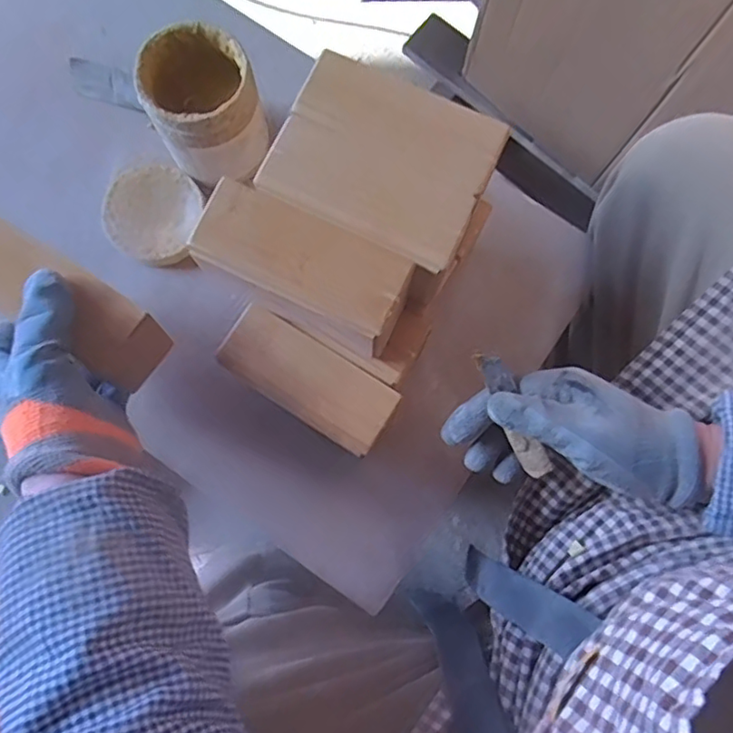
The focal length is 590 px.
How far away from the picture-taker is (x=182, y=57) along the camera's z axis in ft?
1.435

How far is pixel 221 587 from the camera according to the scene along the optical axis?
0.603 m

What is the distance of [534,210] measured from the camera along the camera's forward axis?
0.512m

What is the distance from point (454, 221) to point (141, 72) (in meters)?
0.260

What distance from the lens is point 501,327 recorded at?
0.494 m

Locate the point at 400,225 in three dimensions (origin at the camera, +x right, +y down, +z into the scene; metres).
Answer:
(0.020, -0.083, 0.349)

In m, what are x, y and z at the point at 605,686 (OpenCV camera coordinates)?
(0.096, 0.128, 0.237)

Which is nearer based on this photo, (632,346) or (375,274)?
(375,274)

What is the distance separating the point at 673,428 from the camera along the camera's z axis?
0.354m

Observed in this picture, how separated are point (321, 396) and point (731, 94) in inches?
18.15

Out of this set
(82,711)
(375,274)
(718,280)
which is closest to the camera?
(82,711)

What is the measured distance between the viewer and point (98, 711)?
248mm

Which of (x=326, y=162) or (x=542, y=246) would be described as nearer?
(x=326, y=162)

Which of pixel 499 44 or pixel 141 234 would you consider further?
pixel 499 44

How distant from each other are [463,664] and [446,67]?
2.521ft

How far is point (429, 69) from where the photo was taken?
852 millimetres

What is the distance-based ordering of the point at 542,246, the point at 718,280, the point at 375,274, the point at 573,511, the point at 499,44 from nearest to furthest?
the point at 375,274 < the point at 718,280 < the point at 573,511 < the point at 542,246 < the point at 499,44

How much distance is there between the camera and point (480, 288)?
1.639 ft

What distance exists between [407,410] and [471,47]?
579 mm

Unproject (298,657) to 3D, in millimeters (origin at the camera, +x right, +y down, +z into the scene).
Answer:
(-46, 194, 394)

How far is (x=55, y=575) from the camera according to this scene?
0.271m

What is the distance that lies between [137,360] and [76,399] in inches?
2.16

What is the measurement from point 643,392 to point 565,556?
0.439 ft
